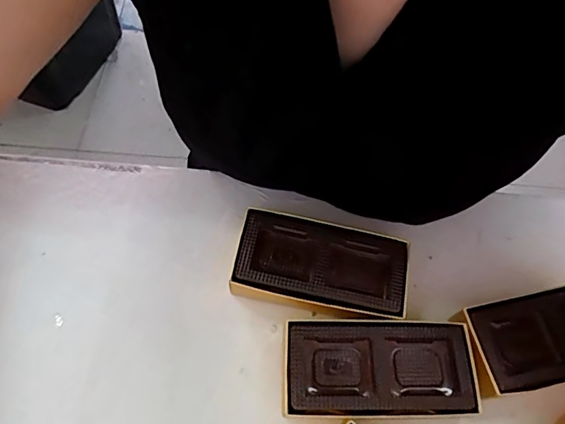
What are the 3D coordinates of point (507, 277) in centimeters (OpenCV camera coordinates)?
(16.6, 4.9, 34.0)

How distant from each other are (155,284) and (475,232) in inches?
9.55

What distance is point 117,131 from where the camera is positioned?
130.1 cm

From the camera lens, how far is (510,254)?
13.64 inches

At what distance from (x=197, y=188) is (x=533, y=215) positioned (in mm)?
261

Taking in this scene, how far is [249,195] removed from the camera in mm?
359

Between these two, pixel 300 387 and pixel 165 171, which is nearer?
pixel 300 387

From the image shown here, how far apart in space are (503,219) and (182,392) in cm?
26.5

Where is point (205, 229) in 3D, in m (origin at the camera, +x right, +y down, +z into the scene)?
(-0.059, 0.013, 0.350)

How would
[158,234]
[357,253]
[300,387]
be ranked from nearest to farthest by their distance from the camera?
[300,387] < [357,253] < [158,234]

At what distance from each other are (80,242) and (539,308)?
12.63 inches

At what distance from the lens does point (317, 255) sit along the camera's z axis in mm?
312

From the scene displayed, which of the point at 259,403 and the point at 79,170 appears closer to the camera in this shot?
the point at 259,403

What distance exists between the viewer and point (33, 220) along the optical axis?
34.5 centimetres

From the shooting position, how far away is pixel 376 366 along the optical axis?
280mm

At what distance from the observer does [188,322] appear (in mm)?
318

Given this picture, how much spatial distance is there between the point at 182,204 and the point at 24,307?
128mm

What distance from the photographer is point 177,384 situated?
11.63 inches

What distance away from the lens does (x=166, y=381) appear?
0.30 meters

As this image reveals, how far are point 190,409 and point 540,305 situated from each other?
0.767 ft

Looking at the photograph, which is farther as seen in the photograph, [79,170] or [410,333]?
[79,170]

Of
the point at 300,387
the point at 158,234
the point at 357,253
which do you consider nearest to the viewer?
the point at 300,387

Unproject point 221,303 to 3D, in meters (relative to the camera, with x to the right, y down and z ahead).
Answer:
(-0.043, 0.065, 0.324)
